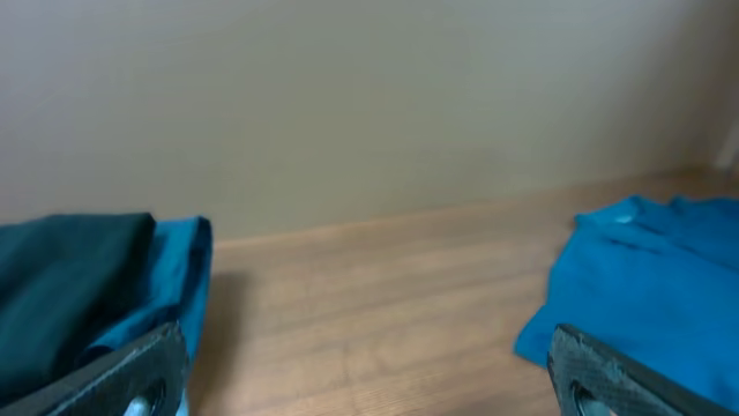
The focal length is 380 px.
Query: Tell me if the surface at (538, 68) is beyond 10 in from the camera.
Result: Yep.
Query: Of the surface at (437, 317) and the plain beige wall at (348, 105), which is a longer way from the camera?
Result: The plain beige wall at (348, 105) sits farther back.
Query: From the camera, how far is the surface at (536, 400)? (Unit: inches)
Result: The surface at (536, 400) sits about 13.5 in away.
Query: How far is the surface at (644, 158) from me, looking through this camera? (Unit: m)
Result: The camera is 0.800 m from the surface at (644, 158).
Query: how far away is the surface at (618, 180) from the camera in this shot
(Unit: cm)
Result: Somewhere near 78.5 cm.
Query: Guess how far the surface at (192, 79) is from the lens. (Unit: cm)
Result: I'd estimate 50.0 cm.
